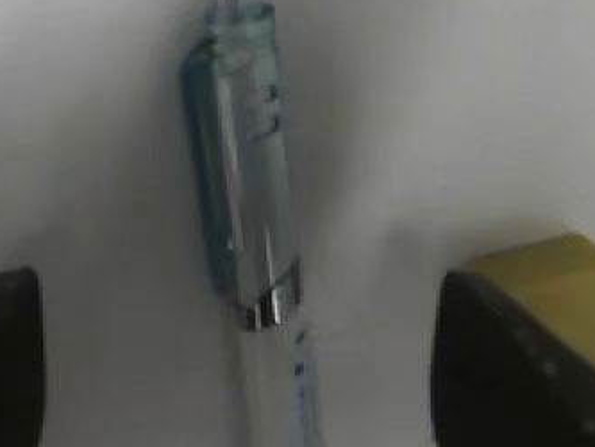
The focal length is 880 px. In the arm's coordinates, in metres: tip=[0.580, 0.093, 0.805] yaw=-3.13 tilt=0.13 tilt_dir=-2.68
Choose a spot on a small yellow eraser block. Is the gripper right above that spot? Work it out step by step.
Small yellow eraser block: at (561, 279)
Spot straight below the gripper: (218, 263)
Error right in the picture ≈ 0.055 m
Error up in the picture ≈ -0.003 m
Picture right, in the arm's axes = (cos(yaw), sin(yaw)) = (cos(-3.13), sin(-3.13)) = (-1.000, -0.012)
Picture up, in the arm's axes = (-sin(yaw), cos(yaw)) = (0.012, -1.000)
Move = error right × picture right + error up × picture up = 0.055 × (-1.000, -0.012) + (-0.003) × (0.012, -1.000) = (-0.055, 0.002) m
Goal = tip + move = (0.580, 0.093) + (-0.055, 0.002) = (0.525, 0.095) m
Distance to move = √((-0.055)² + 0.002²) = 0.055 m
Lined up (within 0.02 m)? 0.055 ≥ 0.02, so no
